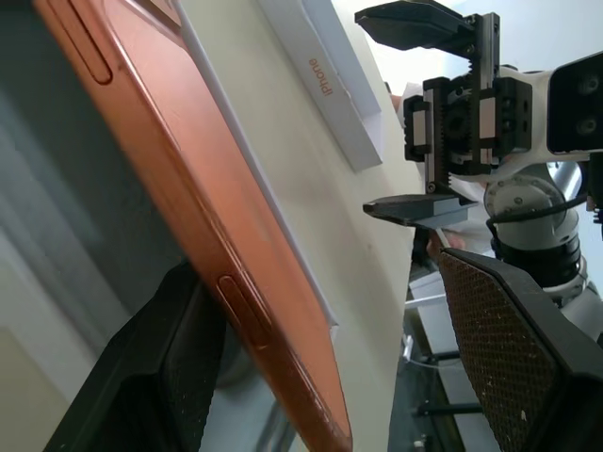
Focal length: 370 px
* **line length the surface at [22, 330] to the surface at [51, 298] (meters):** 0.010
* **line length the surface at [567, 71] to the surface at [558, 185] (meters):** 0.109
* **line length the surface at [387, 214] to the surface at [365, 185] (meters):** 0.214
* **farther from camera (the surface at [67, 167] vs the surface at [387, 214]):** surface at [387, 214]
